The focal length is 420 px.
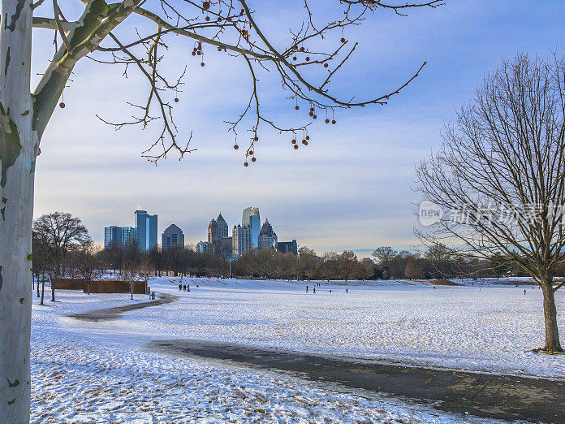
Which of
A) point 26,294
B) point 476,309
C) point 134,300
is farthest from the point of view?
point 134,300

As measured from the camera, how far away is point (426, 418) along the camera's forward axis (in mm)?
6659

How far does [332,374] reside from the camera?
10564mm

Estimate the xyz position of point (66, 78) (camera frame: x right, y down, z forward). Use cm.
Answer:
(-186, -115, 359)

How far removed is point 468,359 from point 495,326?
9.88m

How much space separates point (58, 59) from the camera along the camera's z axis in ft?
11.6

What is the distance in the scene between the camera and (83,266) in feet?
159

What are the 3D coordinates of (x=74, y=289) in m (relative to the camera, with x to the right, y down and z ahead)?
(-28.41, 10.59, 56.90)

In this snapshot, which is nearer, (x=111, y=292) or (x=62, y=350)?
(x=62, y=350)

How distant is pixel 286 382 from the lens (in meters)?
8.79

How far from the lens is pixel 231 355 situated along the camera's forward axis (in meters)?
13.2

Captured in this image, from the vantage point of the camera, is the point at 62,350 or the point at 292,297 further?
the point at 292,297

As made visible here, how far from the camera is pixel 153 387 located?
7718 mm

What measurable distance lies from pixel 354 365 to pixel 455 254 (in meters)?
5.25

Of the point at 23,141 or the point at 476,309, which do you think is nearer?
the point at 23,141

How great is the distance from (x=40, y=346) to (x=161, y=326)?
9.25m

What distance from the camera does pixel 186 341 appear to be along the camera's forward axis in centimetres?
1609

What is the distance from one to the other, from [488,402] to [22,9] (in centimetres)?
928

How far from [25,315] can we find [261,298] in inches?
1824

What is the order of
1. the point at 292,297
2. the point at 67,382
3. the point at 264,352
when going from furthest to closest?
1. the point at 292,297
2. the point at 264,352
3. the point at 67,382

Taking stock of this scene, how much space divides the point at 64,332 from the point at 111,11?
16290 millimetres

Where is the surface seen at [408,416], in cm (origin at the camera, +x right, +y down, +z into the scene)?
(199, 323, 669)

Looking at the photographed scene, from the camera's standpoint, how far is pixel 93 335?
16766mm
